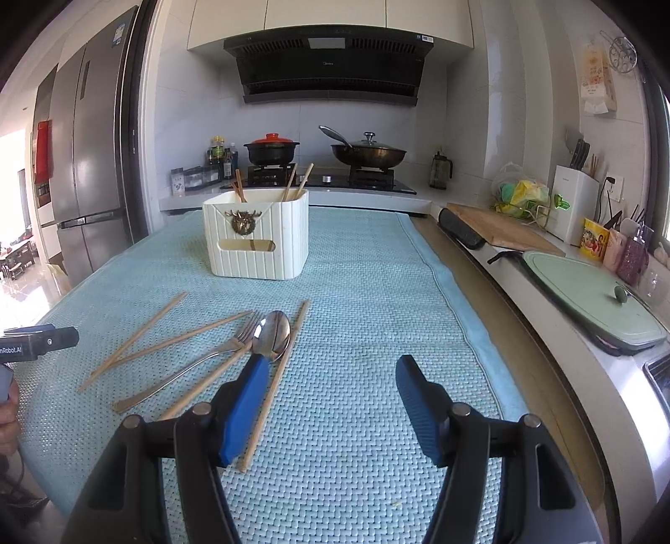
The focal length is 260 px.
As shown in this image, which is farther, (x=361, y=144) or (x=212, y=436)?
(x=361, y=144)

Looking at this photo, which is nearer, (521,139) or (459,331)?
(459,331)

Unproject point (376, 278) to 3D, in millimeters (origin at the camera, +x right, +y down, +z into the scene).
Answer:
(75, -19, 419)

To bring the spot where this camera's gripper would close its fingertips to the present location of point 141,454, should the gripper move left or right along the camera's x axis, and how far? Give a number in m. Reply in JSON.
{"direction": "left", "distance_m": 0.057}

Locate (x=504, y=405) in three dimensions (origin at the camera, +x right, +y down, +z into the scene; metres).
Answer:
(0.176, 0.118, 0.198)

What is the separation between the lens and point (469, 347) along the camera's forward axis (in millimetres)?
277

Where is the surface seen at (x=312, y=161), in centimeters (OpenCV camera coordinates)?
(-9.8, -68.1, 125.3)

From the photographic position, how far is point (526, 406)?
0.191 m

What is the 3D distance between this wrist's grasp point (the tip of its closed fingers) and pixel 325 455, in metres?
0.100

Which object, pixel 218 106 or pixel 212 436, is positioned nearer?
pixel 212 436

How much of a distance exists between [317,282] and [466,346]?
237 mm

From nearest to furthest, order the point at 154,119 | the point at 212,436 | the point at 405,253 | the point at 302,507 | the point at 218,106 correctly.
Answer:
the point at 212,436 → the point at 302,507 → the point at 405,253 → the point at 154,119 → the point at 218,106

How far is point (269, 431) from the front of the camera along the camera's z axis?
0.185 metres

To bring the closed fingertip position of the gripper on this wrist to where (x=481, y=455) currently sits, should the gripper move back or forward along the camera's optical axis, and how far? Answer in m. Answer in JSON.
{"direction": "back", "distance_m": 0.079}

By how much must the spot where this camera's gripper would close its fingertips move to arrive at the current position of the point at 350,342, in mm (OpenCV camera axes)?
(21, 24, 159)

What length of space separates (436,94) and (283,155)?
2.947 feet

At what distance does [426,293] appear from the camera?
38.5 centimetres

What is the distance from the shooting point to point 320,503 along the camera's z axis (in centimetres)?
13.3

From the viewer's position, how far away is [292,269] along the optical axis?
39.7 cm

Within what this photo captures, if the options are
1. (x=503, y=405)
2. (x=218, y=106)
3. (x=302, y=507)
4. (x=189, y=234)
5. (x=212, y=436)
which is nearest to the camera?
(x=212, y=436)

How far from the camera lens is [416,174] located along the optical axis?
1238mm

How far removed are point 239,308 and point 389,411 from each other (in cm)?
22.9

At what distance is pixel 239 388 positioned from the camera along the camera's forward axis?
0.088 metres

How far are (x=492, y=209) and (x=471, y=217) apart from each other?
0.400 m

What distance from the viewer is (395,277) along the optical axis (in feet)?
1.390

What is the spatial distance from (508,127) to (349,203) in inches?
28.32

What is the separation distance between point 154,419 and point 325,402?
163 mm
